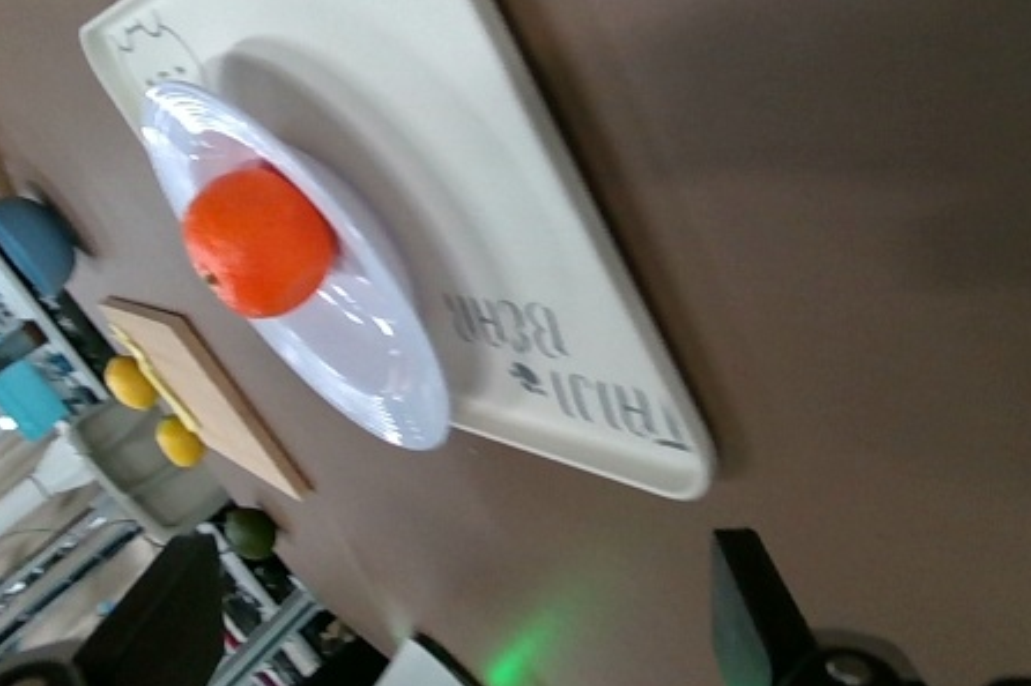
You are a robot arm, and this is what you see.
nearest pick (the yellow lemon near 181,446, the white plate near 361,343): The white plate.
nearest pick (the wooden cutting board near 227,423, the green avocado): The wooden cutting board.
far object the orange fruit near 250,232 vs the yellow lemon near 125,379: The yellow lemon.
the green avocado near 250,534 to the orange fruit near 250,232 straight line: 1.068 m.
